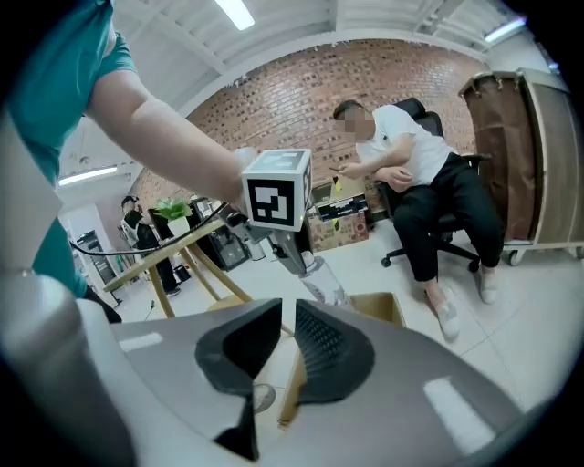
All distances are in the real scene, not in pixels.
The Euclidean distance from pixel (275, 304) to pixel (240, 223) measures 14.6 cm.
When pixel (213, 344) and pixel (255, 191) are compared by distance to the camera, the closer is pixel (213, 344).
Along the optical axis, pixel (286, 247) is offset behind pixel (275, 304) by 11.3 cm.
The camera is separated from pixel (287, 258) by 21.9 cm.
The depth of pixel (240, 223) is 20.5 cm.
The range from the camera to pixel (304, 146) is 149.6 cm.
